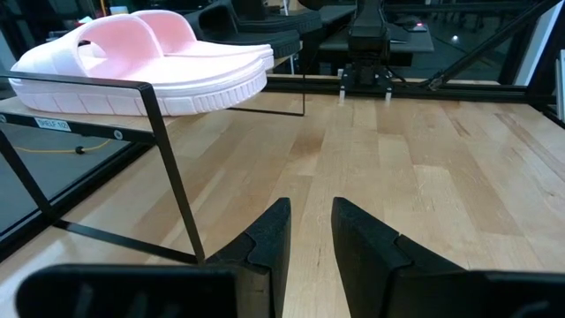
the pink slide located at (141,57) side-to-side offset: left 0.154 metres
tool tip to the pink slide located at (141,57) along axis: 0.204 metres
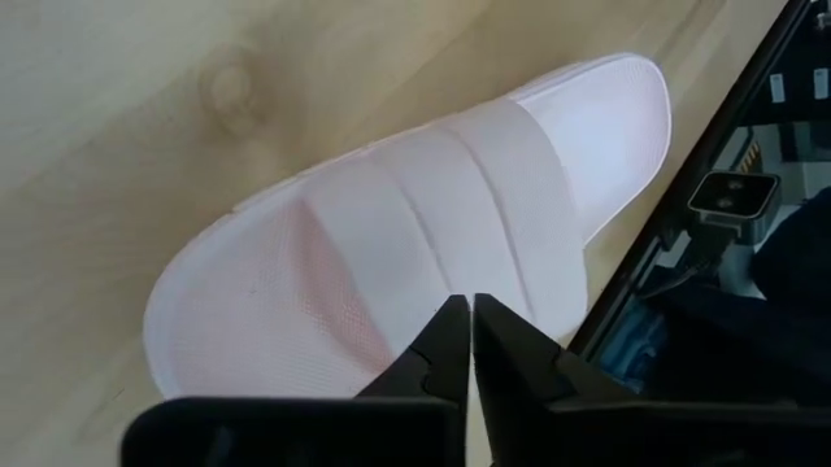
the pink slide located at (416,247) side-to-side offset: left 0.011 metres
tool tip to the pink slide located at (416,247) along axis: 0.008 metres
